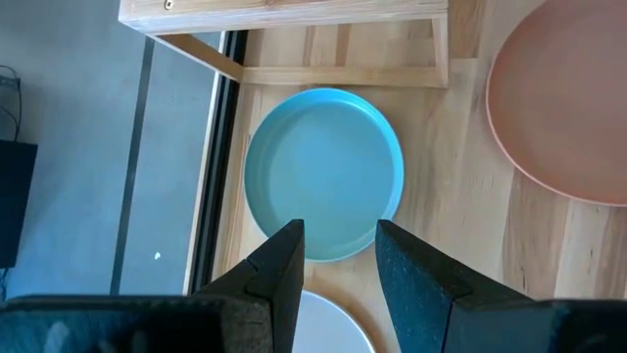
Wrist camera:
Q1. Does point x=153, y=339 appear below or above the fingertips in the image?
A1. In the image, point x=153, y=339 is below the fingertips.

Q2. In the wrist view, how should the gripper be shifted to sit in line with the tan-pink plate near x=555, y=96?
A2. 19.9 centimetres right and 3.0 centimetres up.

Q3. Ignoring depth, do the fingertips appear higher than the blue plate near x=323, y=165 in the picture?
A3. No.

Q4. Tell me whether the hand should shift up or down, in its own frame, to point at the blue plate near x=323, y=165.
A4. The gripper should go down.

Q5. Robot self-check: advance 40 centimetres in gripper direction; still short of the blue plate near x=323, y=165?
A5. No.

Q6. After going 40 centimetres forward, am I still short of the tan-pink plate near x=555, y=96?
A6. No.

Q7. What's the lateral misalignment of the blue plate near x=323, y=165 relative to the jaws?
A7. Roughly 0.2 centimetres left.

